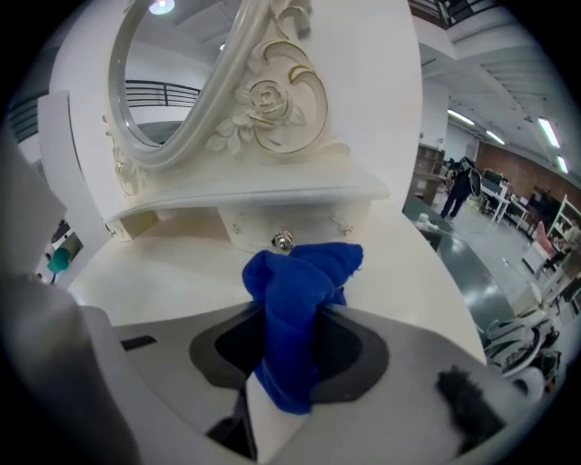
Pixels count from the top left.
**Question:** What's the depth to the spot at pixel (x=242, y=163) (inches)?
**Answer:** About 8.6 in.

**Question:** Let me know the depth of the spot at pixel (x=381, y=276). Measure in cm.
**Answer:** About 13.4 cm.

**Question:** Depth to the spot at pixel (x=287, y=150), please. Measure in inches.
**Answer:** About 7.6 in.

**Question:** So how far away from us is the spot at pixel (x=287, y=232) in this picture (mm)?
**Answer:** About 137 mm.

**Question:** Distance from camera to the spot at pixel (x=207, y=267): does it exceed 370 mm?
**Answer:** No.

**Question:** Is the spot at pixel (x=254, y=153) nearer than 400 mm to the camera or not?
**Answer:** Yes.

